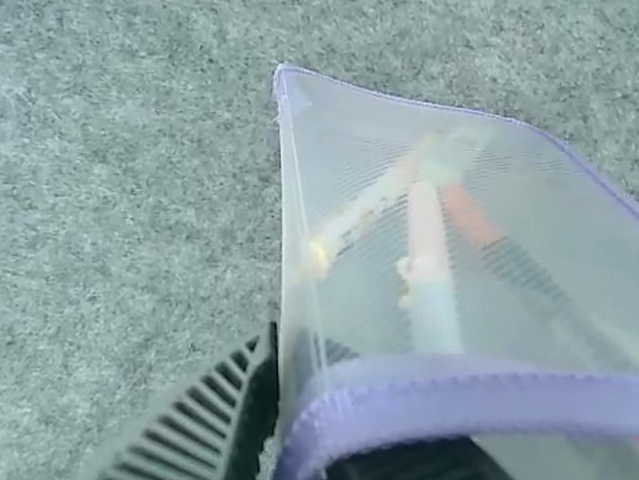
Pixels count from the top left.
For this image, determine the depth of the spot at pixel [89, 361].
25.1 centimetres.
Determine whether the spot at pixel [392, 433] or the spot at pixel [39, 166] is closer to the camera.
The spot at pixel [392, 433].
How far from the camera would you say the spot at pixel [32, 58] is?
26.5 centimetres.
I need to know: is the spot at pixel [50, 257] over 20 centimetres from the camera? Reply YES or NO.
YES.
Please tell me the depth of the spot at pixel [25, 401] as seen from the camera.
24.5 centimetres.
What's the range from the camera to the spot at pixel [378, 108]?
27.5 centimetres.
